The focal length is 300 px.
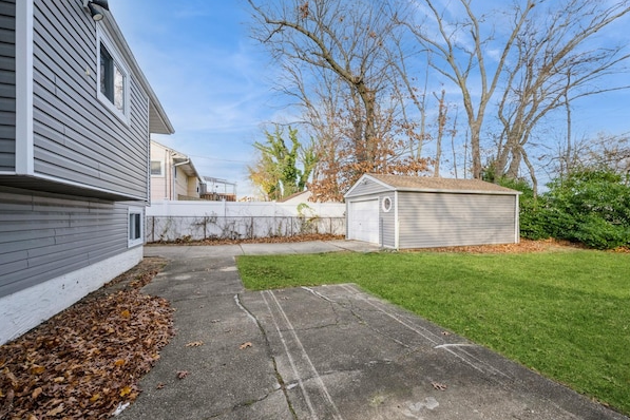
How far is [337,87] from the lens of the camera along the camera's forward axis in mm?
20857

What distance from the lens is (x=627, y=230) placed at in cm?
1057

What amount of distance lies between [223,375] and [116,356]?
1142 mm

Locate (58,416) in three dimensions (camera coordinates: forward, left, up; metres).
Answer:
(2.04, 1.75, -1.41)

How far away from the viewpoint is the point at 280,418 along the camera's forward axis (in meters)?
2.07

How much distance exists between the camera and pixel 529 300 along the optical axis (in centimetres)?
482

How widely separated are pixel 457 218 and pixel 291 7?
41.4 ft

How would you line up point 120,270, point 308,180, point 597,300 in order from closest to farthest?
point 597,300, point 120,270, point 308,180

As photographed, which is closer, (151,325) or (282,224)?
(151,325)

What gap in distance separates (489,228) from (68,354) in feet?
44.3

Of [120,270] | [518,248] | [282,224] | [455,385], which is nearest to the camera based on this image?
[455,385]

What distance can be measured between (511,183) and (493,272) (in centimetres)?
1160

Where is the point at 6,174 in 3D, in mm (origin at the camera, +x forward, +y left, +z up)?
(2858, 2895, 331)

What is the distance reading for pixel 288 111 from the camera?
2116cm

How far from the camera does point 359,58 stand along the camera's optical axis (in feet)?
58.6

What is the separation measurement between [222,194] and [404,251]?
30638mm

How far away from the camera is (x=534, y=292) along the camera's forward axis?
17.2 feet

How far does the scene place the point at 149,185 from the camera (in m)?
8.66

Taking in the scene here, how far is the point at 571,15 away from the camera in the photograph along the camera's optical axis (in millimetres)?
16382

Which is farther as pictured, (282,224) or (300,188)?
(300,188)

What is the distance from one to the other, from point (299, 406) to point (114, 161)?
5.26 meters

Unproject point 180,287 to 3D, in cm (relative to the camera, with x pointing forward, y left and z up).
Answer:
(568, 254, -147)
